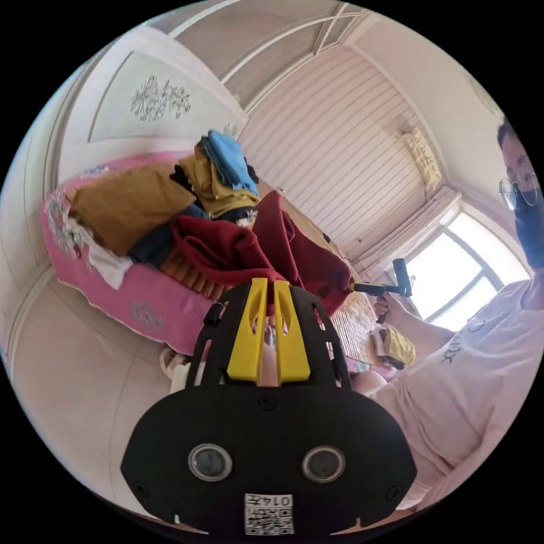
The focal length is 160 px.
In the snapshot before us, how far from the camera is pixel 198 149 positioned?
1.383ft

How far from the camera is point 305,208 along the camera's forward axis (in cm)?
203.9

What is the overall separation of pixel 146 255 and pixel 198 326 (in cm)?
19.2

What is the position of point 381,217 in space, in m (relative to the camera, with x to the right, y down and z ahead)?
(1.610, -0.907, 1.966)

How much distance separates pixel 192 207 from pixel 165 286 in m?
0.266

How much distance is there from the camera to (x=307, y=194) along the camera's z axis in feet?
6.245

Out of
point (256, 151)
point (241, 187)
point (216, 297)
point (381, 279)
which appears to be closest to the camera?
point (216, 297)

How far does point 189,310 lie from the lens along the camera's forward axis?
324 millimetres

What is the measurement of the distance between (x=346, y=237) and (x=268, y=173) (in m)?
1.484

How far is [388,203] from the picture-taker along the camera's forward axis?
180.4cm

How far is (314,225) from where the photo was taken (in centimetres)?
202.5

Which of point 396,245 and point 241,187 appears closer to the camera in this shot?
point 241,187

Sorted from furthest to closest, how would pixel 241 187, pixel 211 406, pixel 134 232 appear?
pixel 241 187
pixel 134 232
pixel 211 406

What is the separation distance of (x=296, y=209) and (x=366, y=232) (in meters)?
1.195

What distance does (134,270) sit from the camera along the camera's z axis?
265mm

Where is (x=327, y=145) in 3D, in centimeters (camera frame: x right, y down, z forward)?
(61.6, -153.2, 140.2)

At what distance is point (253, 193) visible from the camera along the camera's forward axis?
554 millimetres

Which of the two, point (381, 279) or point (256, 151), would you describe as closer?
point (256, 151)

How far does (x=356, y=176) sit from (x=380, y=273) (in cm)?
146.9

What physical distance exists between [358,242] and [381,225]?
1.477ft

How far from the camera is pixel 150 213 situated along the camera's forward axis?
0.287 m

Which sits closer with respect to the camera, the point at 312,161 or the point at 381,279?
the point at 312,161

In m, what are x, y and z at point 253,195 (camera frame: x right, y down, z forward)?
(-0.077, -0.314, 0.557)
